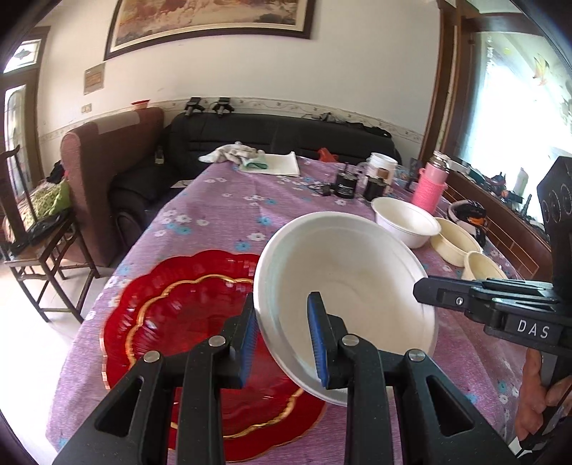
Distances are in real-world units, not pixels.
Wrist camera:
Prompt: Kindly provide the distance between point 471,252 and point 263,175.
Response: about 53.9 cm

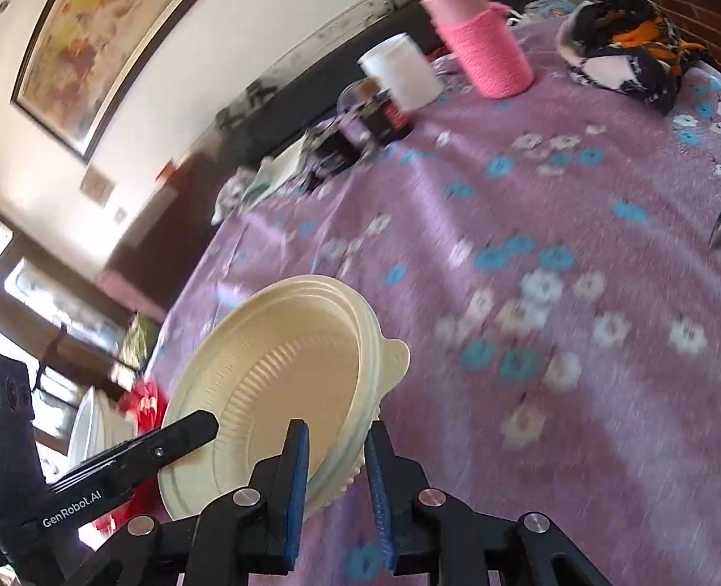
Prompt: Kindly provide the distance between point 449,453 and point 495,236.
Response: about 14.4 cm

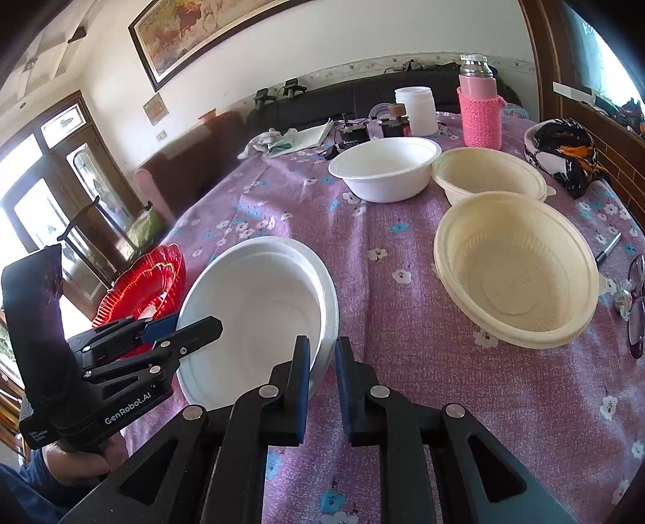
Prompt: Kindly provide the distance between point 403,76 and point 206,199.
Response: about 137.1 cm

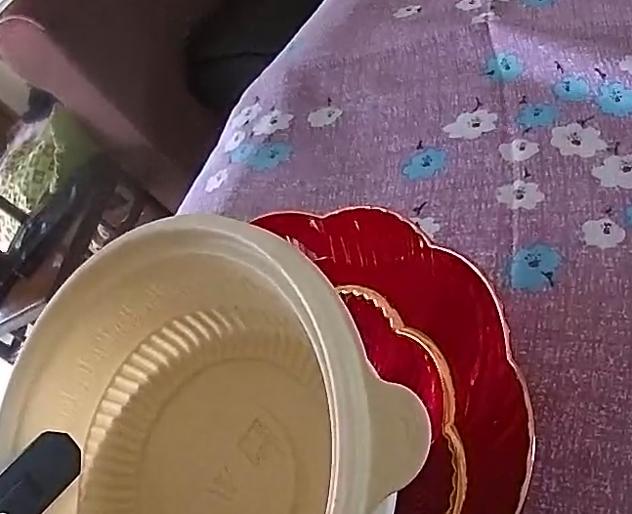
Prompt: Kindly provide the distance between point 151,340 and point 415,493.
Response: about 10.1 cm

